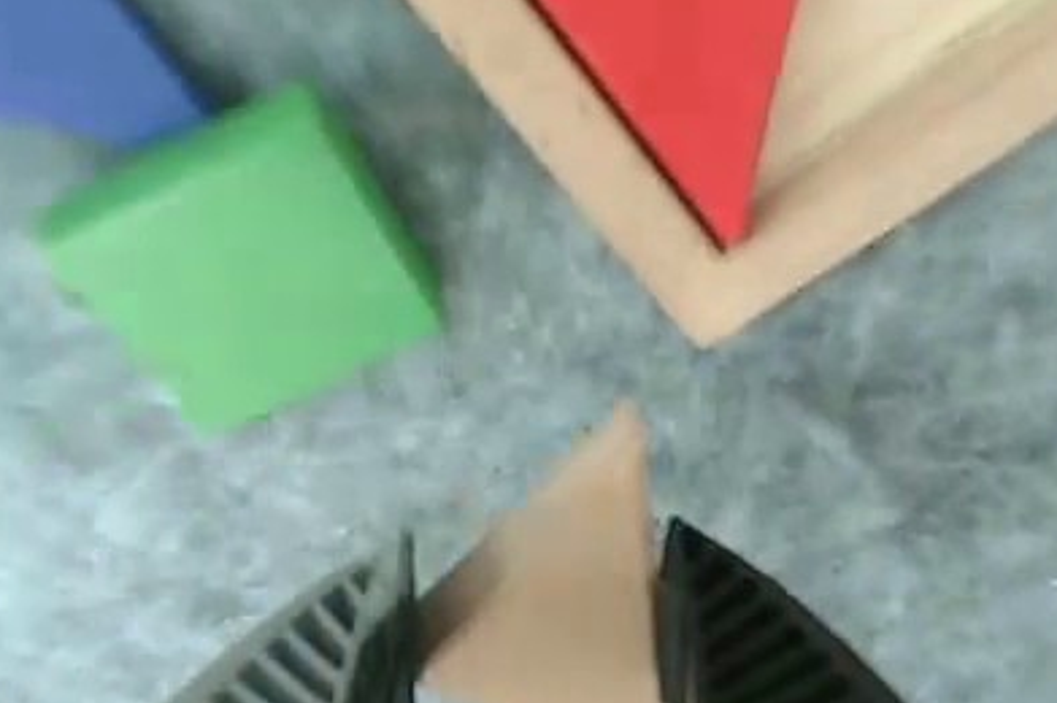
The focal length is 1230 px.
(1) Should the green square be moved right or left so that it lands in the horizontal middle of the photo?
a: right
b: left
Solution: a
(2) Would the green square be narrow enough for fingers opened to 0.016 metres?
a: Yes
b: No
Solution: b
